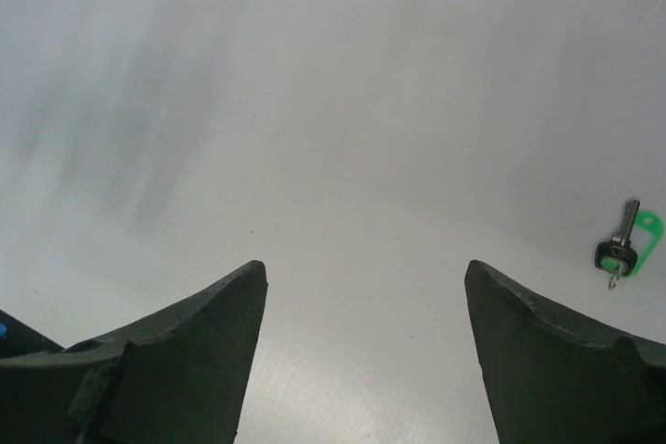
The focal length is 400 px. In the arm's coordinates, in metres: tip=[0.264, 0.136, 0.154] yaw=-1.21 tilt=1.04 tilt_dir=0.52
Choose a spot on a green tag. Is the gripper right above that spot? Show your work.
Green tag: at (653, 222)
Where the gripper would land: (419, 270)
Gap right in the image ≈ 0.157 m
Gap up in the image ≈ 0.032 m
Image right, in the arm's axes = (cos(yaw), sin(yaw)) = (cos(-1.21), sin(-1.21)) = (0.353, -0.936)
Image up, in the arm's axes = (-sin(yaw), cos(yaw)) = (0.936, 0.353)
Move = gap right × image right + gap up × image up = 0.157 × (0.353, -0.936) + 0.032 × (0.936, 0.353) = (0.085, -0.136) m
Goal = tip + move = (0.264, 0.136) + (0.085, -0.136) = (0.349, 0.000) m
Length of the move = √(0.085² + (-0.136)²) = 0.160 m
Lined up (within 0.02 m)? 0.160 ≥ 0.02, so no
